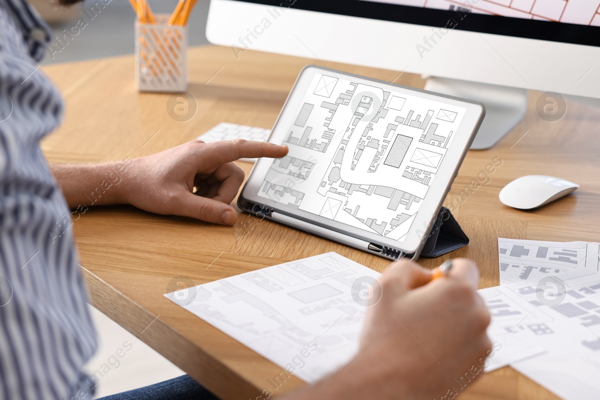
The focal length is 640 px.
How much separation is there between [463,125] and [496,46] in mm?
316

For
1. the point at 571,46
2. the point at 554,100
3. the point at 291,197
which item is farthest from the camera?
the point at 554,100

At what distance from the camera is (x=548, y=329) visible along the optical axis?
599 mm

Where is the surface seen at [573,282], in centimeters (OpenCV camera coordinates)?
(29, 9, 70)

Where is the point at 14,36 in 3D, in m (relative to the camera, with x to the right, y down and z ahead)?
(-0.19, -0.11, 0.42)

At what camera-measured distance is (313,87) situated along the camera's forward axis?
0.85 meters

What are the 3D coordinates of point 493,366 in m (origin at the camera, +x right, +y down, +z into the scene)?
(0.16, 0.14, 0.55)

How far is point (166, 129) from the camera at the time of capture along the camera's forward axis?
3.64ft

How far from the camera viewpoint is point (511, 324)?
1.99 ft

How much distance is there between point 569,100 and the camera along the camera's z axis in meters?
1.47

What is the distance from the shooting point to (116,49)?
4.45m

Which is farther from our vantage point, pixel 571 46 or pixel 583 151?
pixel 583 151

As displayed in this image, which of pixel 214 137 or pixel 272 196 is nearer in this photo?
pixel 272 196

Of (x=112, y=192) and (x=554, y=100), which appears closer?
(x=112, y=192)

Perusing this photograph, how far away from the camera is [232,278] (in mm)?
665

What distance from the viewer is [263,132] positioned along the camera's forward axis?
1.09m

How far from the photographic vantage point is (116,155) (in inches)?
39.4

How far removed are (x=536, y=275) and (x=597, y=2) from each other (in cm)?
46

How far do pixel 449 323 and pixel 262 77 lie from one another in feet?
3.44

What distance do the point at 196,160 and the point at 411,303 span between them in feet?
1.34

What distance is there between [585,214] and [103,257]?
2.11 feet

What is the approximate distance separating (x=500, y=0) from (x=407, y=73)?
0.50 m

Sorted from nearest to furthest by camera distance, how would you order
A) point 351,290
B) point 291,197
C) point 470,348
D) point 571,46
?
point 470,348
point 351,290
point 291,197
point 571,46
